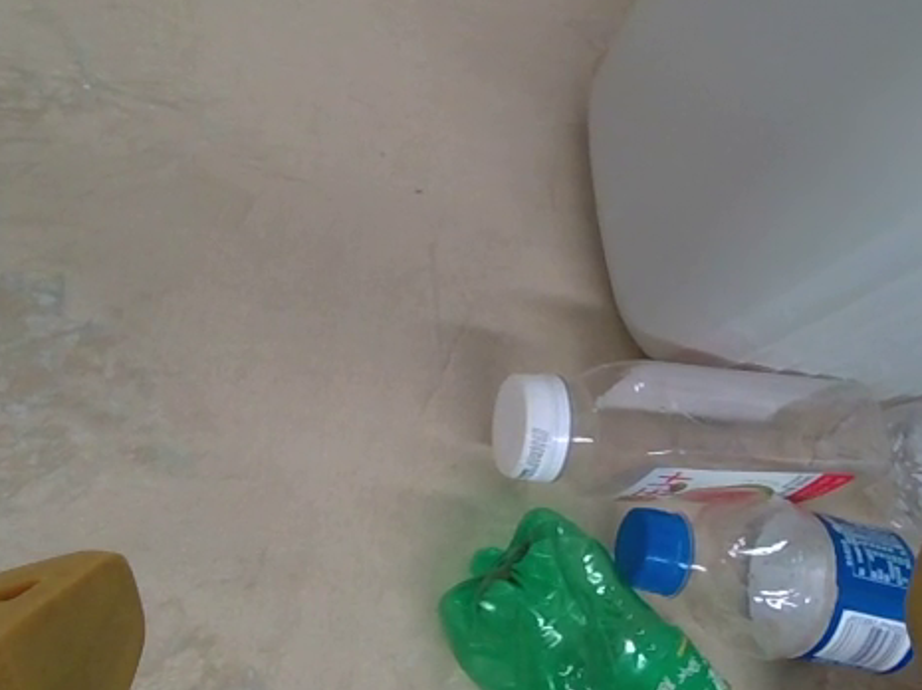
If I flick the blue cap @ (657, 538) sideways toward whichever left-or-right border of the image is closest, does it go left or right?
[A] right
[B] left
A

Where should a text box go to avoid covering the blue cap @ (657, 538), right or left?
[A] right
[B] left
B

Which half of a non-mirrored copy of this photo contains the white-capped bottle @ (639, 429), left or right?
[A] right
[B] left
A

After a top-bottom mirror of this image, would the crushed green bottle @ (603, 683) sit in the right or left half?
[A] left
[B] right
B

